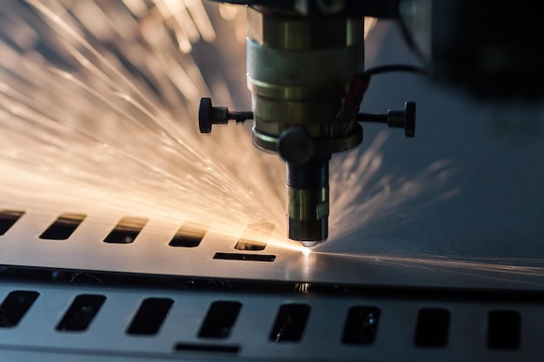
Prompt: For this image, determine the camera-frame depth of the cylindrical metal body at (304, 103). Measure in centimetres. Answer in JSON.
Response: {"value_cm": 68.3}

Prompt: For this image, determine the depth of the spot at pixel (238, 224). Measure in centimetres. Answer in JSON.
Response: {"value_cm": 81.1}

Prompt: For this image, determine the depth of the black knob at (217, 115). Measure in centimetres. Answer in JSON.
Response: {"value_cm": 72.7}

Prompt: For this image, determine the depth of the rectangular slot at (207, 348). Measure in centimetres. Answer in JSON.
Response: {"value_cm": 68.9}

